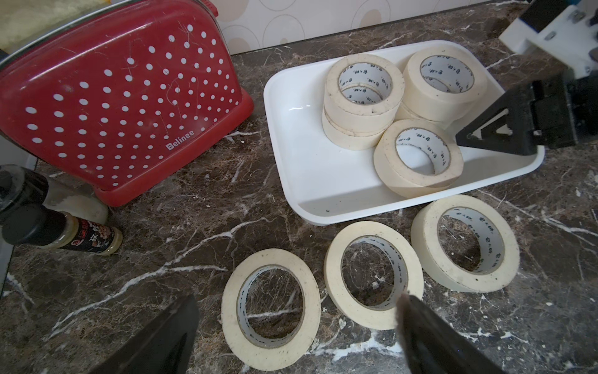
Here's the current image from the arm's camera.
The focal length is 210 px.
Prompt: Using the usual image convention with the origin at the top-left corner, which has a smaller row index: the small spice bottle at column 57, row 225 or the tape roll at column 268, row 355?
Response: the small spice bottle

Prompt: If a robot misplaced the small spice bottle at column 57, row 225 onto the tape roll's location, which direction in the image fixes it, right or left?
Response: left

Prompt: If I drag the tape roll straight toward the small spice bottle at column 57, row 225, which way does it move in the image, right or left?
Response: left

